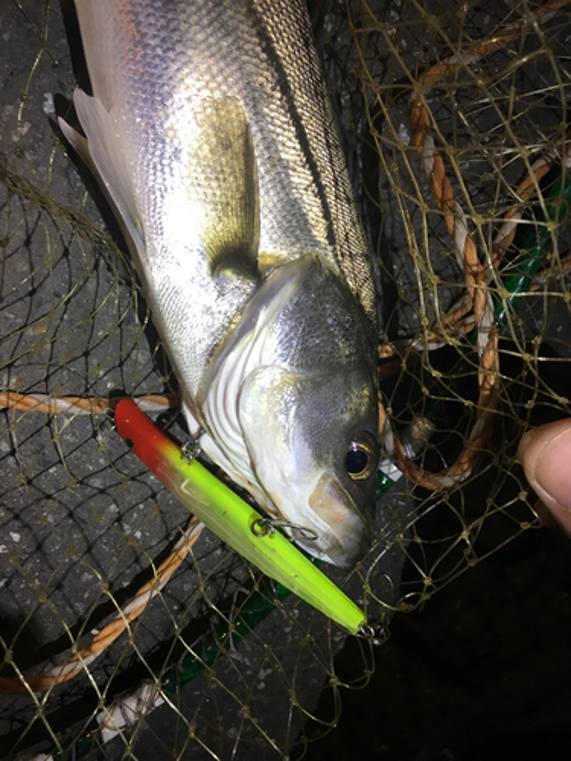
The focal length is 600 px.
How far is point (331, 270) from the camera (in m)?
0.206
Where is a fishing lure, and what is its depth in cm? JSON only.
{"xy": [236, 521], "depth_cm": 21.3}
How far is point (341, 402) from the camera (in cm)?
20.3
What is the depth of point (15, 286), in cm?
25.3
